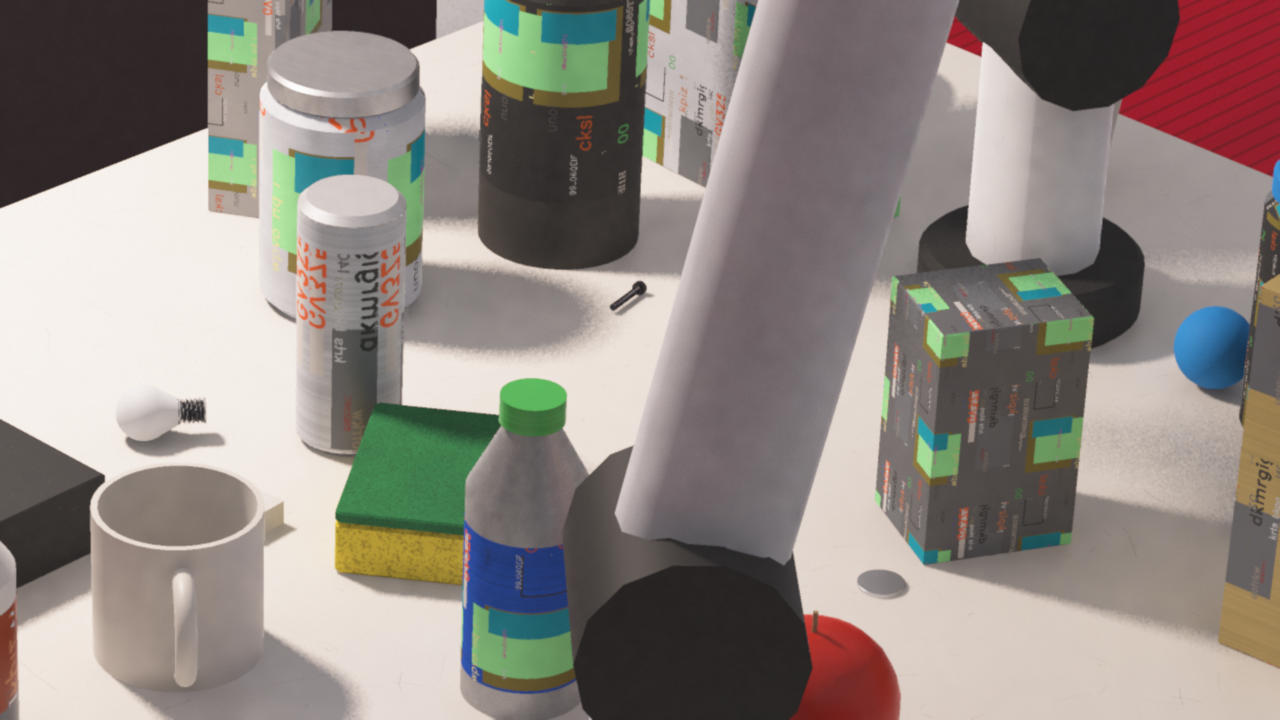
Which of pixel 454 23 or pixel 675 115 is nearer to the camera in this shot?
pixel 675 115

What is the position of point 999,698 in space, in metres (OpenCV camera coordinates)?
(0.165, 0.156, 2.133)

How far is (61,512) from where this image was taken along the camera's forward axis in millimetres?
2184

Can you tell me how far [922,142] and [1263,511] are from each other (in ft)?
1.833

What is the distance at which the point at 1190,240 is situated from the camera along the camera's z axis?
8.373 feet

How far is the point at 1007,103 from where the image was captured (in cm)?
239.0

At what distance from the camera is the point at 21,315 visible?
2417mm

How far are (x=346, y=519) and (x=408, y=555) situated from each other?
3.4 centimetres

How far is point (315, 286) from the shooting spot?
2.258m

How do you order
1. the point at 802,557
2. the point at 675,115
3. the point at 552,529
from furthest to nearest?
the point at 675,115 → the point at 802,557 → the point at 552,529

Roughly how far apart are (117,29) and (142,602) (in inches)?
33.84

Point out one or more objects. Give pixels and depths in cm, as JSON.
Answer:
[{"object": "sponge", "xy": [410, 493], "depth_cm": 220.6}, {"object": "mug", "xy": [177, 576], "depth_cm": 206.9}]

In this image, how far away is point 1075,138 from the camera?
7.855ft

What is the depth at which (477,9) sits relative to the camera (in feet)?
11.401

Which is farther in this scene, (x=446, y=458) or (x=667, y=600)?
(x=446, y=458)

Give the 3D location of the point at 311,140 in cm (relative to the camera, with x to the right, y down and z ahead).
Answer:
(-16.8, -11.2, 236.6)

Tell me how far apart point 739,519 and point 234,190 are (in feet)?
2.452

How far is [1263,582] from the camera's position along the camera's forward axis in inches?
84.77
